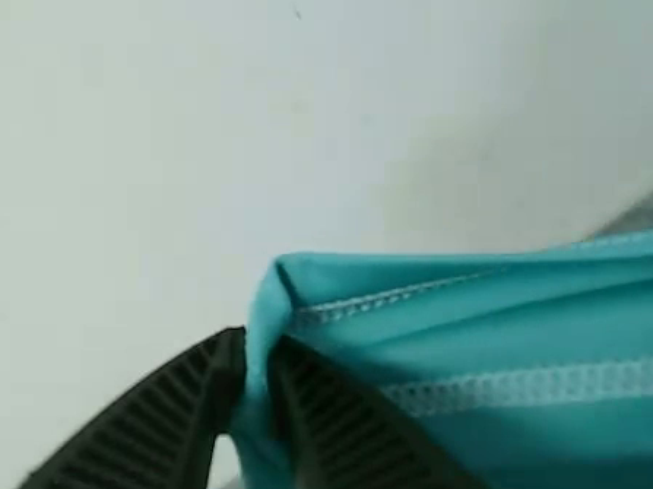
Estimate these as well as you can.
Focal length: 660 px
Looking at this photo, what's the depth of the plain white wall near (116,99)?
It's about 26.4 centimeters away.
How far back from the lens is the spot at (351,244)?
Roughly 31.4 centimeters from the viewpoint.
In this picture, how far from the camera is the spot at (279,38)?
Roughly 26.9 centimeters.
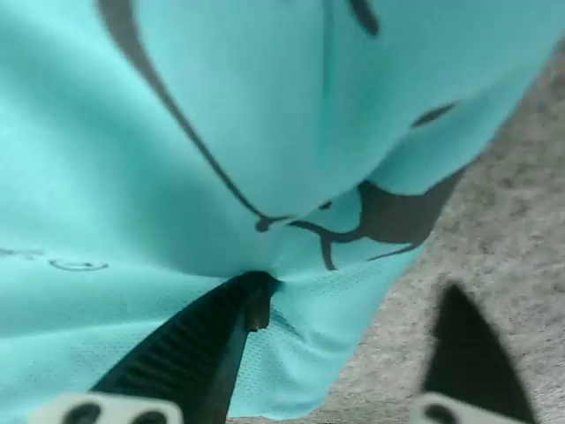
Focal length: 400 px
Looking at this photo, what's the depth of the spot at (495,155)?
It's about 9.1 centimeters away.
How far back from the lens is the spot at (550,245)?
Roughly 12.1 centimeters from the viewpoint.
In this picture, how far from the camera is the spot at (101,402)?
Roughly 7.2 centimeters.
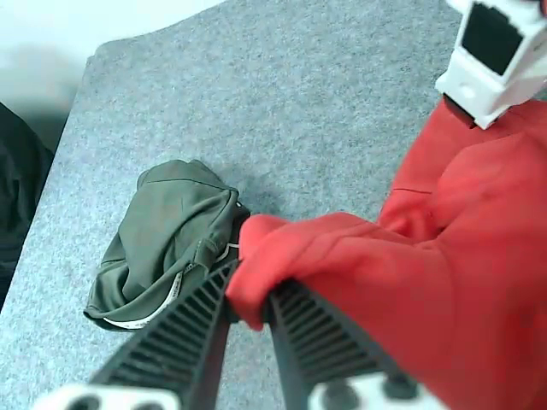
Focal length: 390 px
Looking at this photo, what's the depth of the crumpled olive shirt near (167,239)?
It's about 27.6 centimeters away.
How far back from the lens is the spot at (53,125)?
Roughly 75.5 centimeters from the viewpoint.
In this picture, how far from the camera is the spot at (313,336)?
Roughly 9.5 centimeters.
